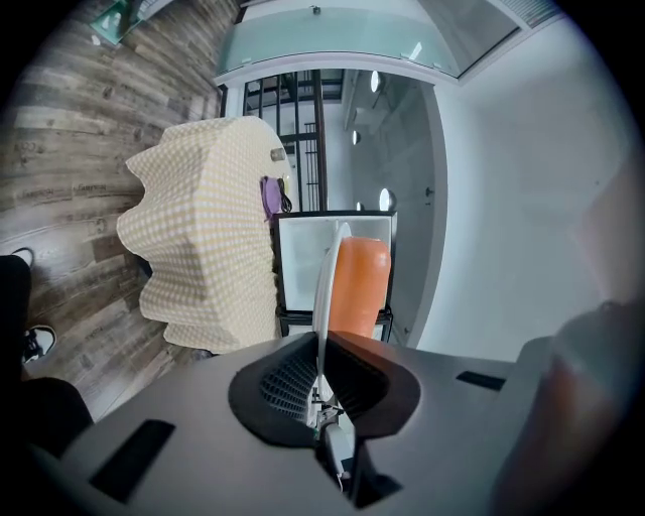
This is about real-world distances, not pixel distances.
* **the point at (215, 254) to the point at (450, 228) straight line:** 168.0 cm
* **estimated depth of the point at (239, 300):** 31.9 cm
* **Euclidean distance the point at (426, 327) to the point at (286, 347):** 200.4 cm
